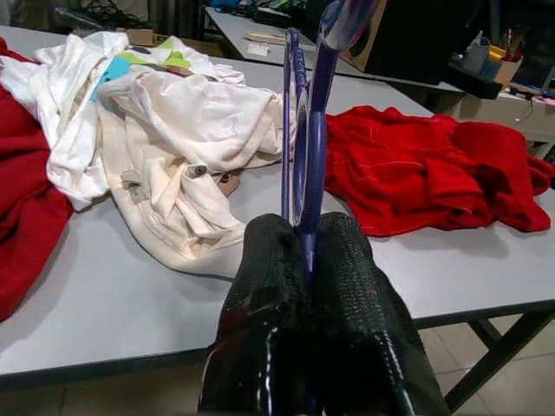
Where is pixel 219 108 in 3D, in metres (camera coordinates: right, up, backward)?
(-0.059, 0.105, -0.387)

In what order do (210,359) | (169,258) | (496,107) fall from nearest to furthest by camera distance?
1. (210,359)
2. (169,258)
3. (496,107)

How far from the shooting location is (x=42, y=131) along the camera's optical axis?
1.112ft

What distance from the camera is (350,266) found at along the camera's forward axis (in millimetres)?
68

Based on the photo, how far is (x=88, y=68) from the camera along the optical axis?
0.403 meters

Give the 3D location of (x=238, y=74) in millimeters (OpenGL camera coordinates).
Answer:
(-63, 232, -628)

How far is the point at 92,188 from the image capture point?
0.992 ft

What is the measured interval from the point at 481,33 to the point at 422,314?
1.205 metres

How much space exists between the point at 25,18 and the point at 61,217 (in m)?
1.346

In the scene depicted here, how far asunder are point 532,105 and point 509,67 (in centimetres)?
16.9

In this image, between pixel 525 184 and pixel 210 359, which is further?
pixel 525 184

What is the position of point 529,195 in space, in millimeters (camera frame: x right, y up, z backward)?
(288, 12, -401)

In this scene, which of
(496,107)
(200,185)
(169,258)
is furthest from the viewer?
(496,107)

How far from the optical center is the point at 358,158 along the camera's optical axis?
384mm

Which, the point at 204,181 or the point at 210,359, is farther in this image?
the point at 204,181

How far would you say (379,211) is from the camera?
1.191 ft

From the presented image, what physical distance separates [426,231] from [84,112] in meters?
0.374

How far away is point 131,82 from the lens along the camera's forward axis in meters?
0.341

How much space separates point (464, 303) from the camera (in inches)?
12.01

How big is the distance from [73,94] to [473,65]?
1167 millimetres

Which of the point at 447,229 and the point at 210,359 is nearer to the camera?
the point at 210,359

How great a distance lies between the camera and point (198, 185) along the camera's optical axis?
1.025 feet

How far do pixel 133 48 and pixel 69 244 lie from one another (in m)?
0.356
